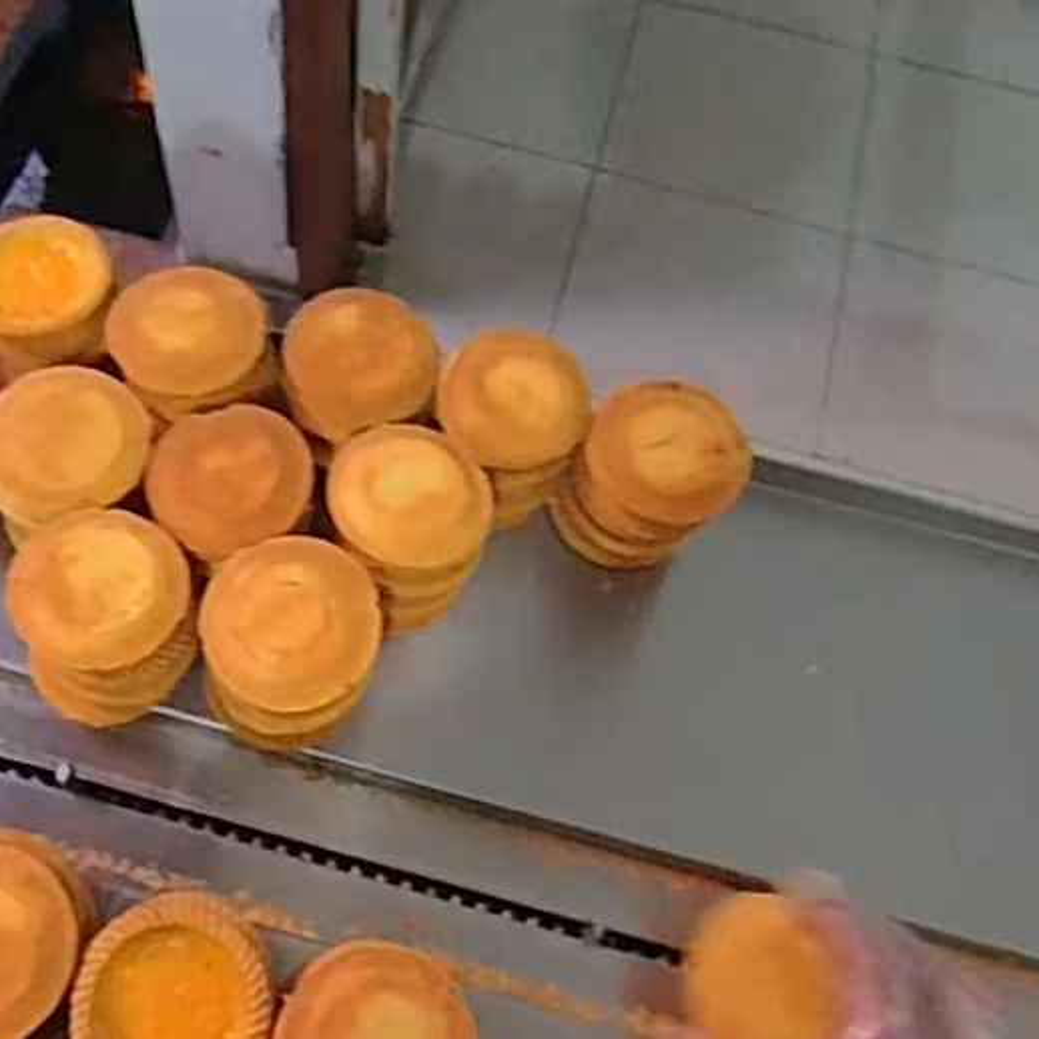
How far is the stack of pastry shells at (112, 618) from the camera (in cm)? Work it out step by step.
Opposite edges: (102, 509), (102, 728)
Actual size: about 9.8 cm
Size in the image = 728 - 509 = 219 px
Focal length: about 1130 px
Distance from the camera = focal length * actual size / size in the image = 1130 * 9.8 / 219 = 50.6 cm
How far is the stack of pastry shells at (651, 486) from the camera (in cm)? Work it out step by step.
Opposite edges: (699, 386), (606, 568)
Actual size: about 9.8 cm
Size in the image = sqrt((699 - 606)^2 + (568 - 386)^2) = 204 px
Distance from the camera = focal length * actual size / size in the image = 1130 * 9.8 / 204 = 54.3 cm
